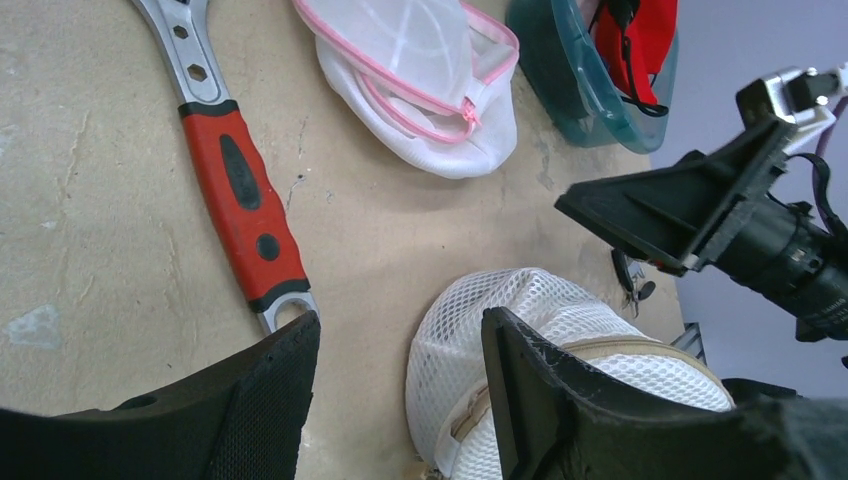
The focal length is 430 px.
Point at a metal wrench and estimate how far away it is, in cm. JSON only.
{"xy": [242, 199], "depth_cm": 21.6}
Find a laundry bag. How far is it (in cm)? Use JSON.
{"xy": [416, 55], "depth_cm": 27.7}
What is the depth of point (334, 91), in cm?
28.5
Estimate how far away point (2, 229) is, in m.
0.165
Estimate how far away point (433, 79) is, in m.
0.289
